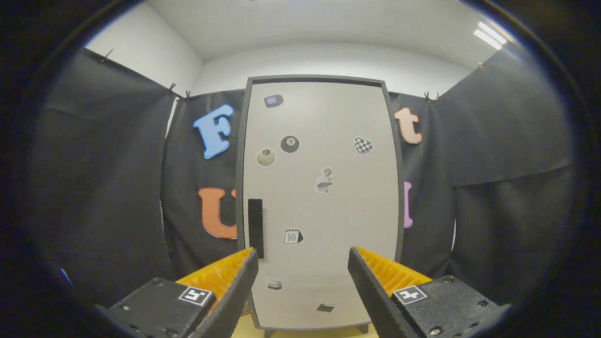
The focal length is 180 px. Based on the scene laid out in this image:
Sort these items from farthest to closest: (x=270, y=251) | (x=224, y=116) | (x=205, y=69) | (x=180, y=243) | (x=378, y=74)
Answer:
(x=205, y=69) > (x=378, y=74) > (x=224, y=116) > (x=180, y=243) > (x=270, y=251)

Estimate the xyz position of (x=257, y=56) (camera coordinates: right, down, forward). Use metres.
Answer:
(-0.446, -1.351, 1.509)

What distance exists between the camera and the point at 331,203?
41.2 centimetres

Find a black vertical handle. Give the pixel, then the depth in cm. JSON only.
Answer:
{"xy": [255, 226], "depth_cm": 39.7}

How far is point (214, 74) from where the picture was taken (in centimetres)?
150.6

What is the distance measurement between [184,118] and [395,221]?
1.287 m

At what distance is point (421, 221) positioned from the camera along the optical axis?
86.0 centimetres

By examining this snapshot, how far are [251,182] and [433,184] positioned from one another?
1022mm

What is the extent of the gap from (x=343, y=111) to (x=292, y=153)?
189 millimetres

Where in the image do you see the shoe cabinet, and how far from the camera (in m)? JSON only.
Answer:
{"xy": [322, 198], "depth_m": 0.415}

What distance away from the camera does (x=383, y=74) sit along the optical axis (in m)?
1.274

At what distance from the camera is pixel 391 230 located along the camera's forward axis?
1.285 feet

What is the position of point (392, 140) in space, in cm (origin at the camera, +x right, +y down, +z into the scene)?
(24.2, -9.0, 43.5)

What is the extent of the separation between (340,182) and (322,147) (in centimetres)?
10.4

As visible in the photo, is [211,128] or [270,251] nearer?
[270,251]

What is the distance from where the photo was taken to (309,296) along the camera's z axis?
1.212 feet

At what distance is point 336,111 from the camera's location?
0.456 meters

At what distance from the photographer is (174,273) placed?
72.1cm

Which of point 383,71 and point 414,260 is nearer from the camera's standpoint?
point 414,260
